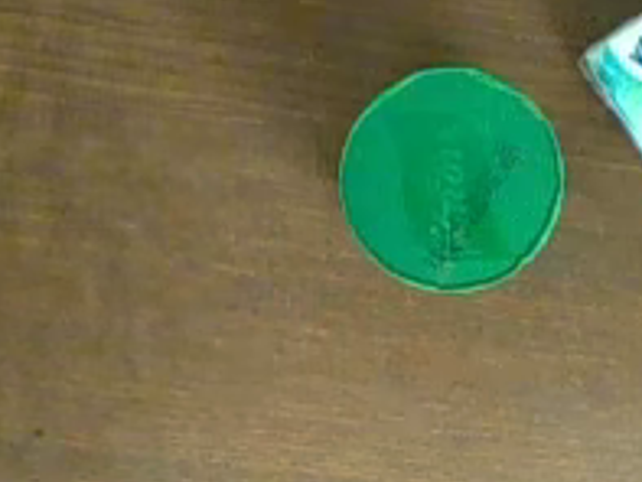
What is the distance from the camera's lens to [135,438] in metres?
0.40

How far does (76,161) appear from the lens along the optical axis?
1.324 ft

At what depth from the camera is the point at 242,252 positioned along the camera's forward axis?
399 mm

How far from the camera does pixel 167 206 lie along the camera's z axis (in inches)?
15.78

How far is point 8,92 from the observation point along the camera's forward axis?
40.5 centimetres

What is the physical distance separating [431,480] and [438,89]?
0.16m

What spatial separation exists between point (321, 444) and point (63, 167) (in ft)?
0.47

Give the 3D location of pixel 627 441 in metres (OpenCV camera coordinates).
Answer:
(0.113, 0.074, 0.387)

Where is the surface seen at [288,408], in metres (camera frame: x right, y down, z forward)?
(-0.012, 0.062, 0.399)

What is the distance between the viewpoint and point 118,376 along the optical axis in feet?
1.33

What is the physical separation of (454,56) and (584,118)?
0.175ft

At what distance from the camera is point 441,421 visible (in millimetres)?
394

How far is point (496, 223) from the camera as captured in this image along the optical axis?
307 mm

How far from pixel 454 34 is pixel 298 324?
123mm

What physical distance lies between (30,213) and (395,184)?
0.533ft

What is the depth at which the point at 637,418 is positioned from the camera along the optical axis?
387 mm

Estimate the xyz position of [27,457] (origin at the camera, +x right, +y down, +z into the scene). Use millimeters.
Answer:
(-109, 81, 408)
